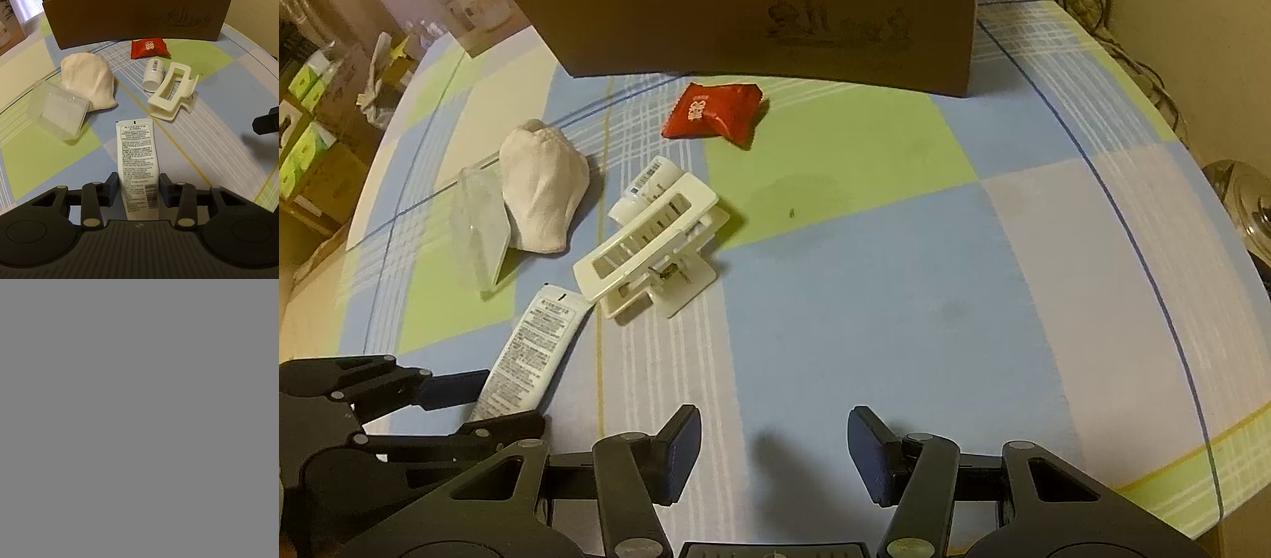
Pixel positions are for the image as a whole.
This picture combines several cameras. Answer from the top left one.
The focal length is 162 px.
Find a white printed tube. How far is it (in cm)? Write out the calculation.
Position in the image: (137, 169)
Edge pixels: (117, 171), (158, 168)
Size in the image = √((158 - 117)² + (171 - 168)²) = 41 px
Actual size ≈ 4.1 cm
Distance = focal length × actual size / size in the image = 162 × 4.1 / 41 = 16.2 cm
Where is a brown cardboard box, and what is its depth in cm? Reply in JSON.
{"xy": [137, 19], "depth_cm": 23.2}
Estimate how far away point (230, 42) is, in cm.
28.4
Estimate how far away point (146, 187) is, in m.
0.150
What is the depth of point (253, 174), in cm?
16.5
